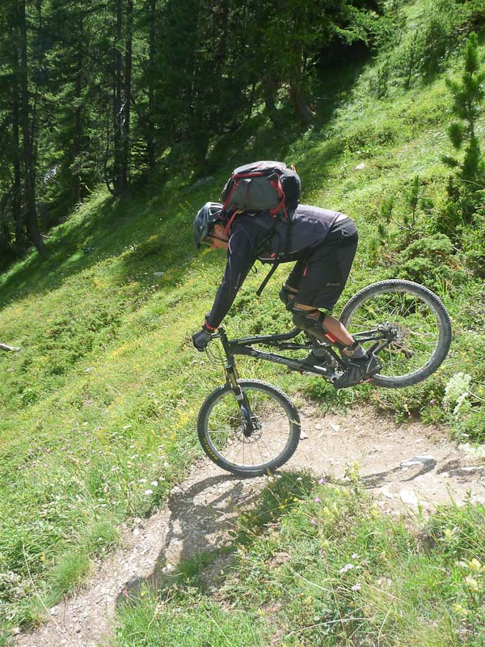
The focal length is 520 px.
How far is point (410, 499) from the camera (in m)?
4.01
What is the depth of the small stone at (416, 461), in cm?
460.9
